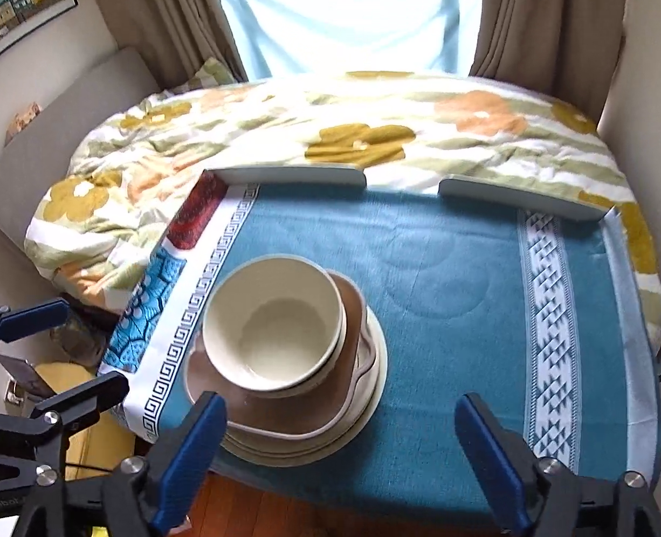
(1) How far away does the floral quilt at (x=337, y=119) sit from the point where this was shot? Tell me briefly.
Solution: Maybe 95.9 cm.
(2) Compute the depth of the brown plate at (x=272, y=411) in camera coordinates. Tell me briefly.
Solution: The brown plate at (x=272, y=411) sits about 24.2 cm away.
(3) The cream bowl at (x=272, y=330): less than 40 cm from camera? (yes/no)
Solution: Yes
(4) Next: the surface at (x=600, y=235) or the surface at (x=258, y=34), which is closer to the camera? Tell me briefly.
Solution: The surface at (x=600, y=235) is nearer.
(5) checking depth order, the blue cloth at (x=445, y=292) or the surface at (x=88, y=229) nearer the camera? Tell me briefly.
Solution: The blue cloth at (x=445, y=292), it seems.
(6) Need depth of the surface at (x=233, y=118) from the camera. Tell me briefly.
Solution: Looks like 105.2 cm.
(7) Please report the distance between the lens and the surface at (x=228, y=75). Tell me briefly.
Solution: 144.8 cm or so.
